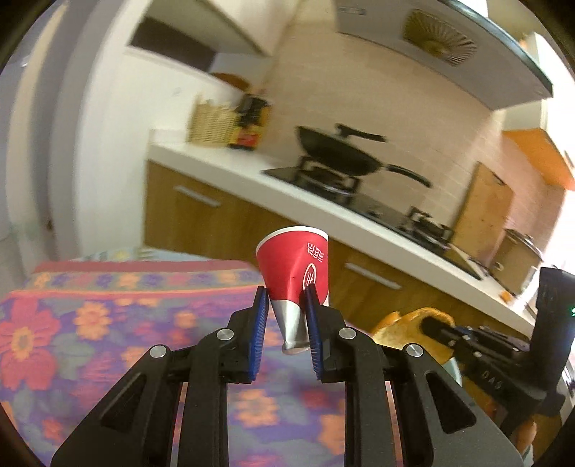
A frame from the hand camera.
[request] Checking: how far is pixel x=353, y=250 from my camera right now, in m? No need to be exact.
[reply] Around 0.48 m
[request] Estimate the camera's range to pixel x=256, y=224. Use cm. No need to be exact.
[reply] Around 52 cm
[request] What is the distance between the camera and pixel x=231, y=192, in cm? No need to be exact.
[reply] Around 50 cm
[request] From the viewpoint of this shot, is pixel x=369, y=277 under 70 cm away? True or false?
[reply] True
